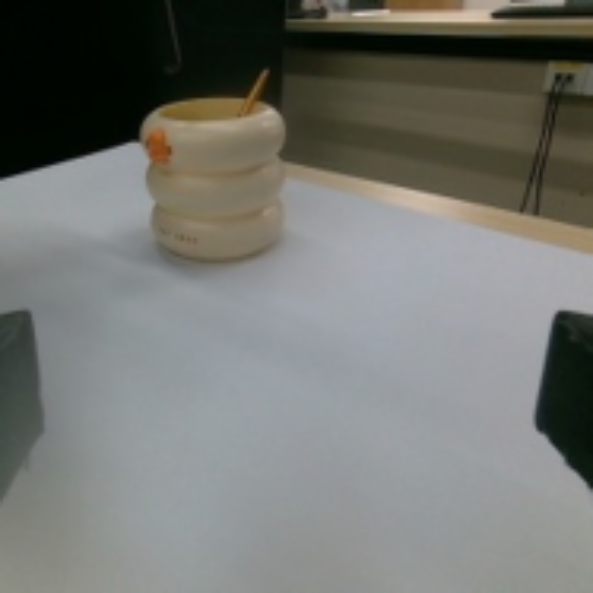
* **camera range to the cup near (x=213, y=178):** 355mm
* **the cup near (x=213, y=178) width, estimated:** 97mm
